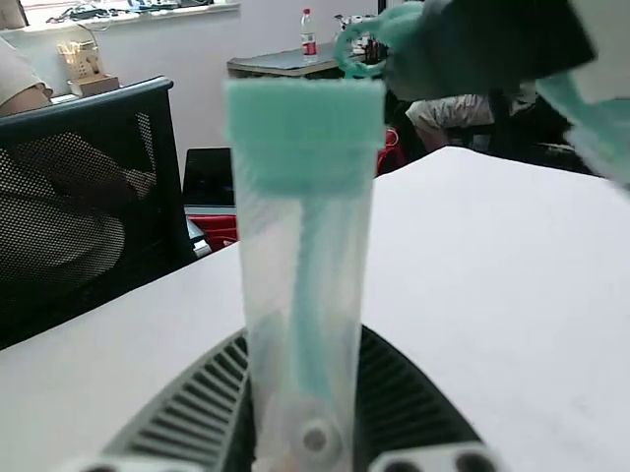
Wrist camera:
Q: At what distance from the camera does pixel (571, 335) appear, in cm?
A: 35.5
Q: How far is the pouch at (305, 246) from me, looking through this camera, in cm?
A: 8.6
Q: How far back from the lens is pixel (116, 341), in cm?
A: 41.4
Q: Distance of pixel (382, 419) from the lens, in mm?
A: 89
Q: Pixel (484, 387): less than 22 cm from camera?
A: no
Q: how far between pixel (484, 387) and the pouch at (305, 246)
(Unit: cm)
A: 28.3
